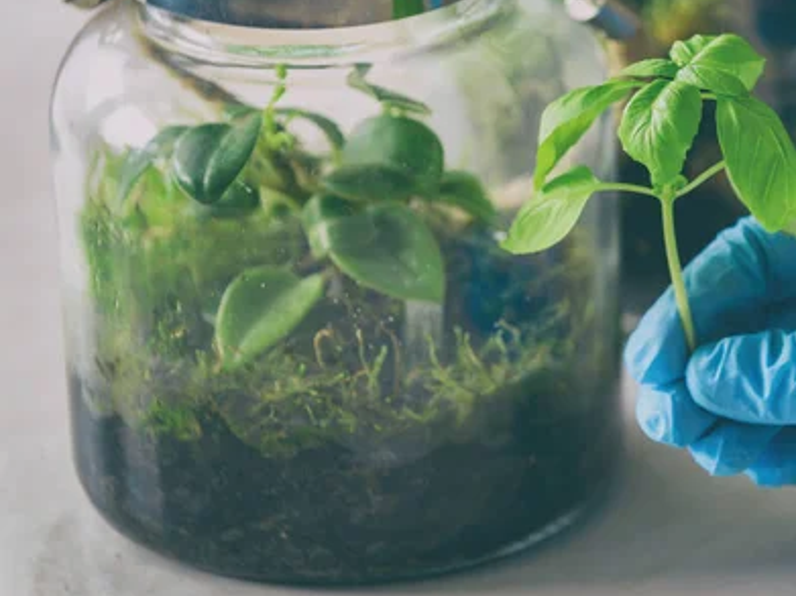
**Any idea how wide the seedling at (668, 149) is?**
~7.0 cm

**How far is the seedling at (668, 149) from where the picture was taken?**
~63.5 cm

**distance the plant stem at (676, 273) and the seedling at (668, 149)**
~5.9 cm

